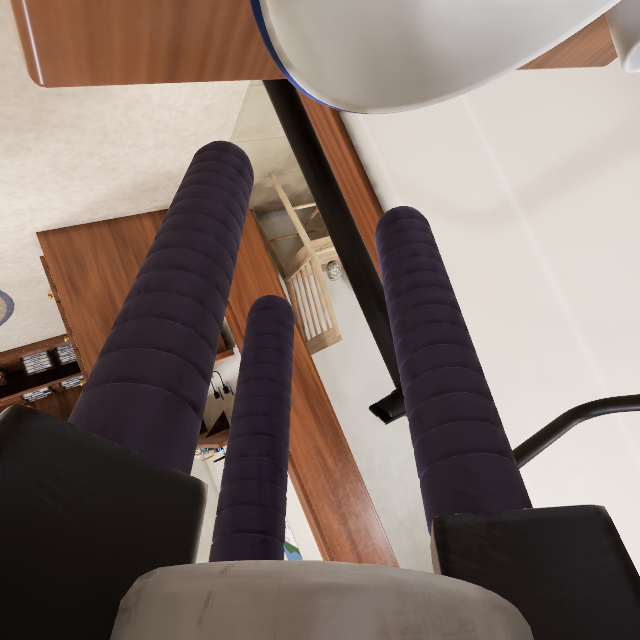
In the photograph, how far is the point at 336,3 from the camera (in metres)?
0.136

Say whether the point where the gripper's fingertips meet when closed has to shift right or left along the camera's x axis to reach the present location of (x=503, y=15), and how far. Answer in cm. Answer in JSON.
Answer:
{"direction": "right", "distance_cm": 7.4}

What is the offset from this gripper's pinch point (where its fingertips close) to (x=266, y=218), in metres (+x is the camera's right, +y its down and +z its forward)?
(-0.309, -0.570, 2.355)

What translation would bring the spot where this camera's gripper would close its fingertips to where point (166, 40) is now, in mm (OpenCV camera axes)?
(-55, -83, 31)

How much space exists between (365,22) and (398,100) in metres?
0.027

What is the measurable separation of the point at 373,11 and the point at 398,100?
3.0 cm

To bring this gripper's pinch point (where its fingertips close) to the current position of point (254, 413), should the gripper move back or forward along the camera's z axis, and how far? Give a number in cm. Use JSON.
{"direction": "back", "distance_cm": 2.4}

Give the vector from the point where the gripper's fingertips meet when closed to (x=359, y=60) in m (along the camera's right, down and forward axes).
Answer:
(0.020, -0.061, 0.006)

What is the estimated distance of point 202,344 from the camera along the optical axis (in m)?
0.065

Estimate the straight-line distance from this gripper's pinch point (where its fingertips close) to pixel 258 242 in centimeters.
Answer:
187.4

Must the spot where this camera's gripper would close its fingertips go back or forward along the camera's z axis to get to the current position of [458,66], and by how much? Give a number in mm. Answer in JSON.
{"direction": "forward", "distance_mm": 21}

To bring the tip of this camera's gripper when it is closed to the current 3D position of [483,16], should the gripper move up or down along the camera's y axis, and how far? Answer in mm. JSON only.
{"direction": "up", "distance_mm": 84}

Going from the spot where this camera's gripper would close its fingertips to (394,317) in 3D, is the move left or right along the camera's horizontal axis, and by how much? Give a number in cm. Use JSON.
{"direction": "right", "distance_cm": 2.4}

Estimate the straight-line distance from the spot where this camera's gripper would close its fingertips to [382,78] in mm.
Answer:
65

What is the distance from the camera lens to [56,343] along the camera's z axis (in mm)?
3097

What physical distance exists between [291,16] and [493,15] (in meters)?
0.085

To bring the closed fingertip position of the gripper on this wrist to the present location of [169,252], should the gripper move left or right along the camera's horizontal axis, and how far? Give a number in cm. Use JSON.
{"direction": "left", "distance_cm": 2.0}

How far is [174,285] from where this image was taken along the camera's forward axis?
0.068 metres

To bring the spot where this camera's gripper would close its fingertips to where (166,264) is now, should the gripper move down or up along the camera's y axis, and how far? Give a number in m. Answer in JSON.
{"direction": "down", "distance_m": 0.019}

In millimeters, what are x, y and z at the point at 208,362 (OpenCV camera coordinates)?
(-17, 7, 65)
